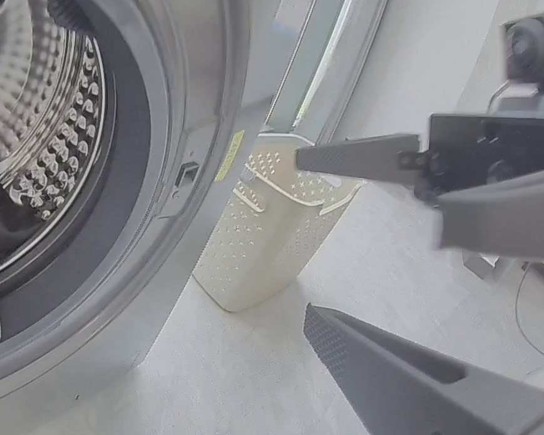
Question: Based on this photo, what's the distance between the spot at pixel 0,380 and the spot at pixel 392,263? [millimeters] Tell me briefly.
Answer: Estimated: 1399 mm.

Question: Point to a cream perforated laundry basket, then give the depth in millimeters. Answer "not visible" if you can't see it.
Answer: 271,220, 644 mm

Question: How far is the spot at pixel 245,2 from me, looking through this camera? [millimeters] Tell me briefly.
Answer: About 190 mm.

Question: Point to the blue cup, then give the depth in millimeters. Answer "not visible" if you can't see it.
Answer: not visible

